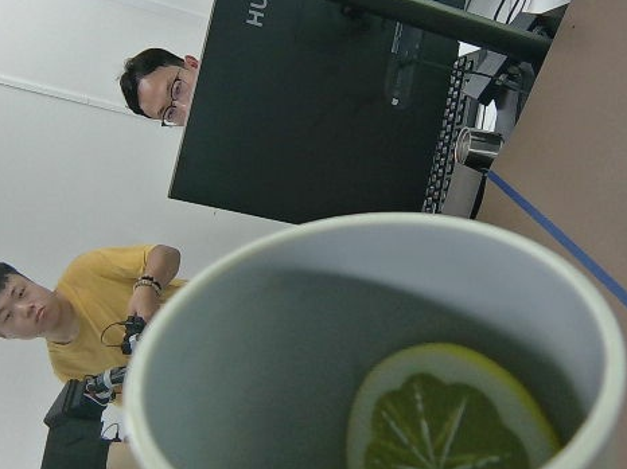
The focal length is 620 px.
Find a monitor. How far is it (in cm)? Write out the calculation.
Location: (324, 49)
Endpoints: (214, 0), (455, 57)
Span in the image = √((455 - 214)² + (57 - 0)²) = 248 px
True span ≈ 32.0 cm
Distance = focal length · true span / span in the image = 620 · 32.0 / 248 = 80.0 cm
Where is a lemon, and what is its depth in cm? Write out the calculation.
Location: (452, 425)
Endpoints: (349, 417), (546, 417)
Span in the image = 546 - 349 = 197 px
True span ≈ 4.5 cm
Distance = focal length · true span / span in the image = 620 · 4.5 / 197 = 14.2 cm
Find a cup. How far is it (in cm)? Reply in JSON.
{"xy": [245, 385], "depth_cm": 14.4}
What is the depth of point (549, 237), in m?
0.60
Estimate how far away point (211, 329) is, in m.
0.14
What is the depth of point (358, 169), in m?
0.78
